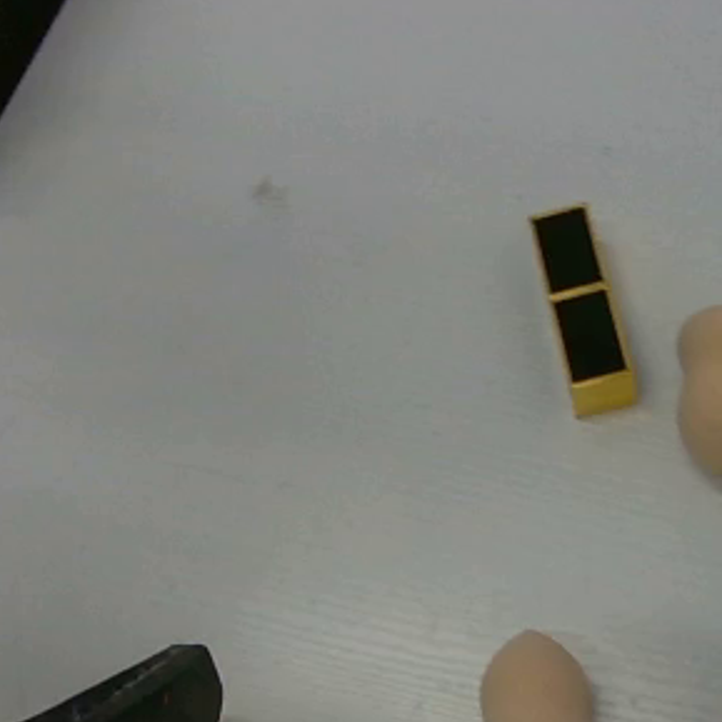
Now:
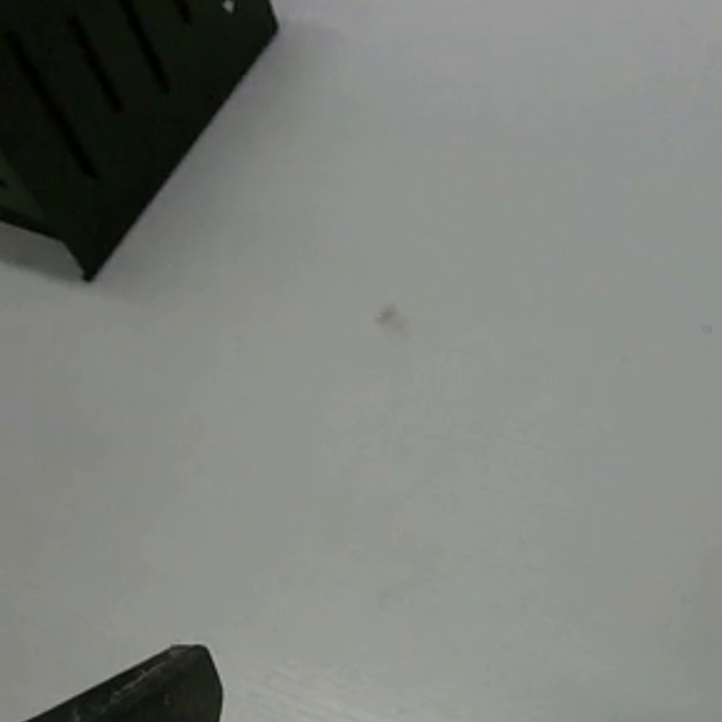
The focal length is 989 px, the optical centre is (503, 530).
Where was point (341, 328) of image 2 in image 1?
[215, 210]
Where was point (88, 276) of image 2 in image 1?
out of view
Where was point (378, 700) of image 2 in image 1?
[287, 594]
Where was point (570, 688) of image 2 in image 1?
[486, 554]
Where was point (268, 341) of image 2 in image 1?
[141, 235]
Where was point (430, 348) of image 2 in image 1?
[310, 217]
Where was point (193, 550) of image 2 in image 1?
[84, 466]
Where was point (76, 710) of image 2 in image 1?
on the gripper
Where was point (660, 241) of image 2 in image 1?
[547, 62]
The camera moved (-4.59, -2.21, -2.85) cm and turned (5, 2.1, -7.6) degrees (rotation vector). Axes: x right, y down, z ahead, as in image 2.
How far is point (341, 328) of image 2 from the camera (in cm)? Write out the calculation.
In image 1: (215, 210)
Lens distortion: small
Without the rotation = (215, 210) rotated by (-5, -2.1, 7.6) degrees = (222, 263)
Disparity in x = 222 - 341 = -119 px
Pixels from centre = 222 - 503 = -281 px
Depth = (focal length · move right - pixels from centre · move ahead) / disparity = (989 · (-4.59) - (-281) · (-2.85)) / (-119) = (-4539.51 - 800.85) / (-119) = -5340.36 / (-119) = 44.9 cm
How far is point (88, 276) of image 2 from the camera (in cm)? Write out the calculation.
In image 1: out of view, so can't triangulate
Estimated depth ≈ 46.8 cm
